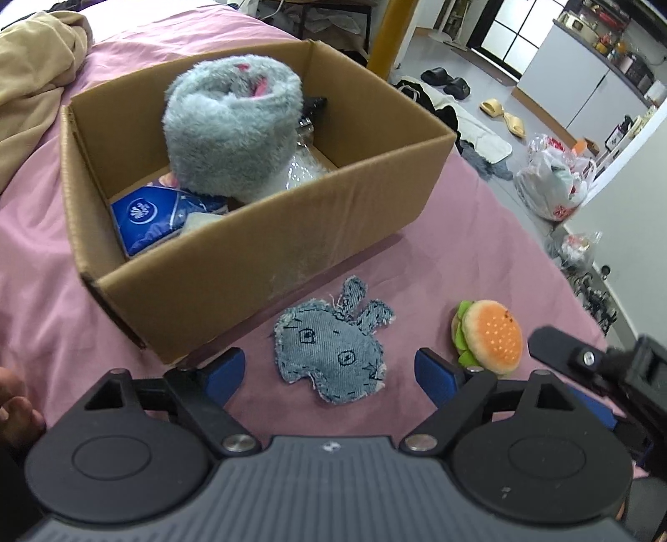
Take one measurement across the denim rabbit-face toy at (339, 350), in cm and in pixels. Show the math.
Actual size ≈ 6.1 cm
Edge pixels: (314, 299), (363, 397)
Apparent size = √((363 − 314)² + (397 − 299)²) = 110 px
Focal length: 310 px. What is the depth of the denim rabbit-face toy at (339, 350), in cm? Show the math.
Distance from the camera = focal length × actual size / apparent size = 310 × 6.1 / 110 = 17.2 cm
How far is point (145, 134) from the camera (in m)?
0.176
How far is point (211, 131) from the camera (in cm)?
12.4
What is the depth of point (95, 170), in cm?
16.4
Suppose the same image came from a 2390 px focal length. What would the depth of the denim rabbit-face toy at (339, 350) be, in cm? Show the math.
Distance from the camera = focal length × actual size / apparent size = 2390 × 6.1 / 110 = 132.5 cm
